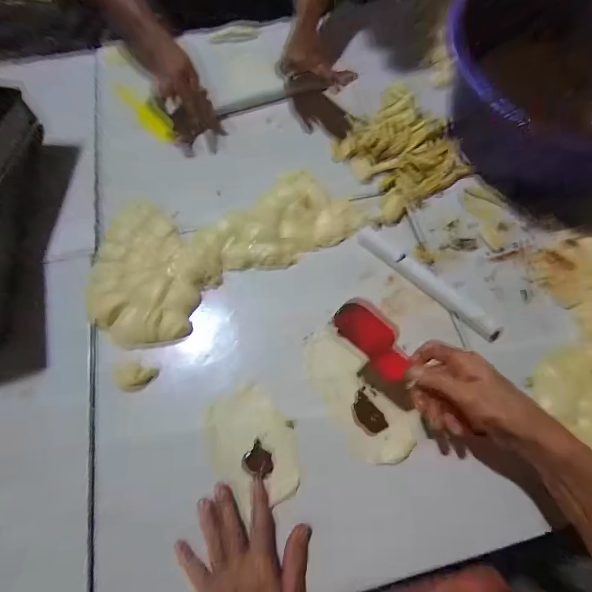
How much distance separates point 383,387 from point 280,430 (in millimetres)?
143

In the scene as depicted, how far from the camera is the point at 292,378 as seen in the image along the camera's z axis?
16.77 inches

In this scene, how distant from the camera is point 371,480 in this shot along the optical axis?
40.0cm

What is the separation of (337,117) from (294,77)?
98mm

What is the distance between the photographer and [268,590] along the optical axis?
12.65 inches

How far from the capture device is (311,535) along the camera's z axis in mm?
362

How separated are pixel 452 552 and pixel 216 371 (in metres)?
0.343

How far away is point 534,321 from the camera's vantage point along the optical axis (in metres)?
0.451

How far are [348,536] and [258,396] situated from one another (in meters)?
0.189

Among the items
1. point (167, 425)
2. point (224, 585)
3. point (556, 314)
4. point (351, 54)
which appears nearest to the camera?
point (224, 585)

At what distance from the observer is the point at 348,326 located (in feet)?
1.122

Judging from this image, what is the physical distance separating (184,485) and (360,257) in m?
0.461

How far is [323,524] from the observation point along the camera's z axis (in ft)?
1.216

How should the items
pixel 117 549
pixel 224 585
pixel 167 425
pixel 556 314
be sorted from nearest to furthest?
pixel 224 585 < pixel 117 549 < pixel 556 314 < pixel 167 425

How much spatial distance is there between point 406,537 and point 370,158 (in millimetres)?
539

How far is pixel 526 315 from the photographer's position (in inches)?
17.93

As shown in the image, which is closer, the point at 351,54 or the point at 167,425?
the point at 167,425

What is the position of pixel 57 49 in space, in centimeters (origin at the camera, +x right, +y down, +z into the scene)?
(-46.7, -48.1, 62.7)

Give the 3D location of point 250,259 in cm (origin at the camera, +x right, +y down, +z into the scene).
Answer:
(-6.8, -5.5, 48.5)

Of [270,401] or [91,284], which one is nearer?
[270,401]

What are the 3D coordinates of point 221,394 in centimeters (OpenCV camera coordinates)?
(-9.7, 12.7, 41.6)

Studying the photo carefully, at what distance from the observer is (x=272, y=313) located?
0.458 meters

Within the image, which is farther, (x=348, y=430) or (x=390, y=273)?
(x=390, y=273)
